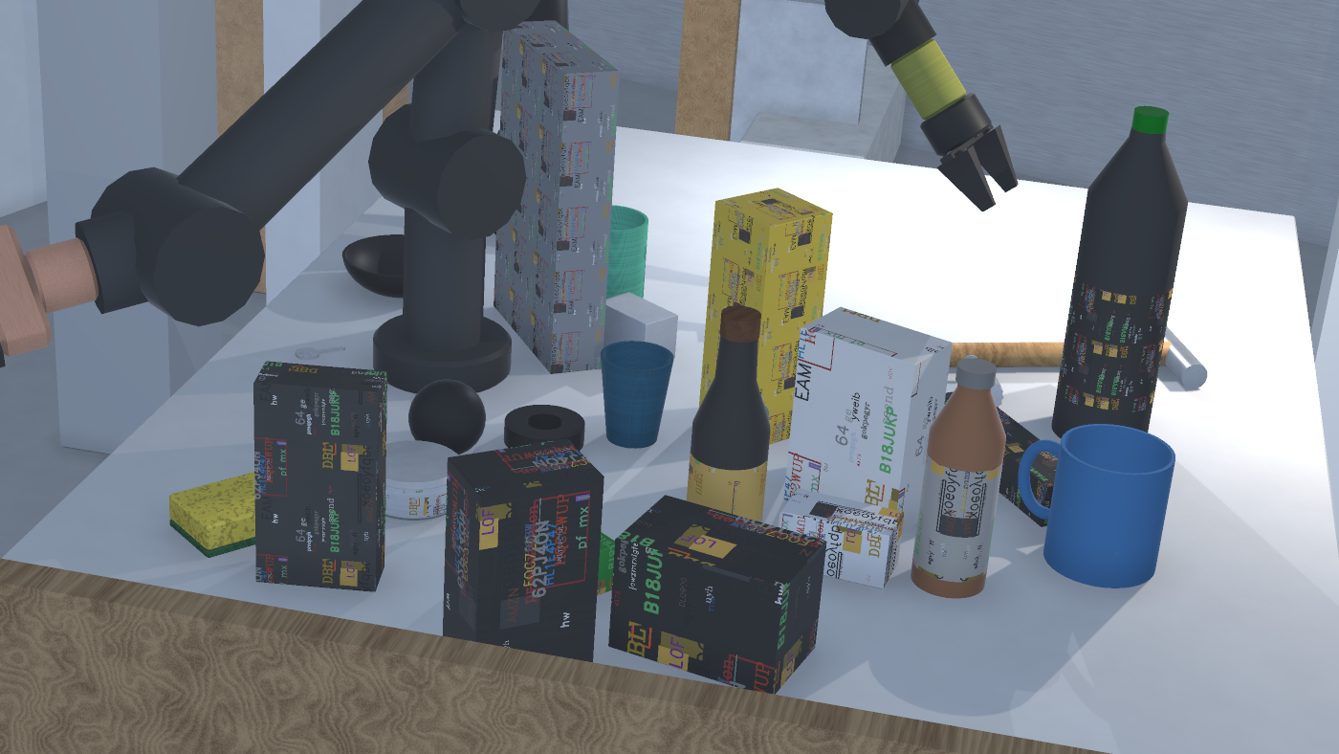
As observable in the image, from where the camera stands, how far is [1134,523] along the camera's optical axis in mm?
1731

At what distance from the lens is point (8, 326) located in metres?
1.658

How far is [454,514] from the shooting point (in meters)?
1.515

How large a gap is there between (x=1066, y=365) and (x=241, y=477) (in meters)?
0.748

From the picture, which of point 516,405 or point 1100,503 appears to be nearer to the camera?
point 1100,503

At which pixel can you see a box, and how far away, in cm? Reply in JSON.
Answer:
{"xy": [769, 278], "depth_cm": 187.3}

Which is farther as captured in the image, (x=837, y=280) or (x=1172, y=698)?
(x=837, y=280)

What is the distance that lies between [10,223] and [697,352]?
2.675 metres

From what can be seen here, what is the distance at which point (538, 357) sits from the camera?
2084 millimetres

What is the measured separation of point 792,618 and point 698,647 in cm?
7.2

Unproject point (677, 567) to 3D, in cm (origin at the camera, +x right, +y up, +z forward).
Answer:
(0.6, -13.8, 156.7)

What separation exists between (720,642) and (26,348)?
58.2 centimetres

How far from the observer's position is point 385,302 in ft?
7.183

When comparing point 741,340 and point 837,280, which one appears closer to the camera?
point 741,340

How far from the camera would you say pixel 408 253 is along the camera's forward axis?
198.2cm

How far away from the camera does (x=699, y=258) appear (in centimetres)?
235.9

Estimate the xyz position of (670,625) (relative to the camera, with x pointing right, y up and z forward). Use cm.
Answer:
(0.1, -18.1, 158.8)

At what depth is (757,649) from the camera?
1.561 meters
